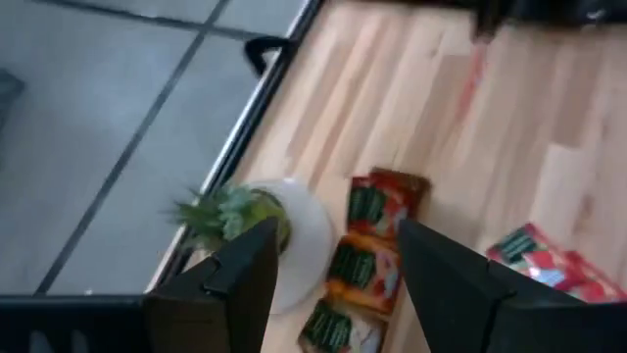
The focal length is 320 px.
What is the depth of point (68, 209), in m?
1.734
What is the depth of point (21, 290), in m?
1.621
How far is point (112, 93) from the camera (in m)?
1.971
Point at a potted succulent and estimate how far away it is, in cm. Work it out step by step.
Position in the image: (227, 211)
Opposite edges: (176, 216), (288, 220)
Span in pixels = √((288 - 176)² + (220 - 216)²) = 112 px
Actual span ≈ 12.9 cm
Depth = focal length · actual span / span in pixels = 320 · 12.9 / 112 = 36.9 cm
